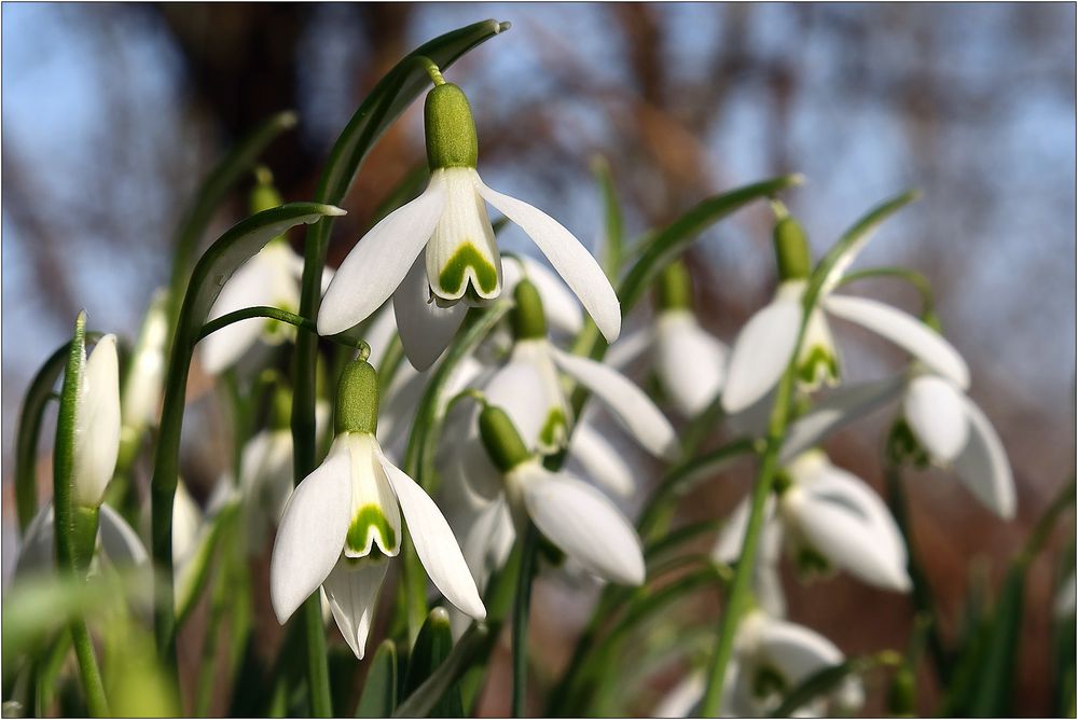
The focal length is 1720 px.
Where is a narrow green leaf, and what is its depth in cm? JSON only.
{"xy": [177, 381], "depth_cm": 15.3}
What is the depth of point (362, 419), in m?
0.154
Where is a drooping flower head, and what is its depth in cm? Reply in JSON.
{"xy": [360, 524], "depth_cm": 15.1}
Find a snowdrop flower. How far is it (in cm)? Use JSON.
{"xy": [452, 248], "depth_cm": 15.4}
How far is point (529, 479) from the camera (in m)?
0.185
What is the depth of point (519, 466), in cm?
18.5
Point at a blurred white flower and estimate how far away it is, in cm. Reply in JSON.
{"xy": [819, 347], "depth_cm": 21.8}
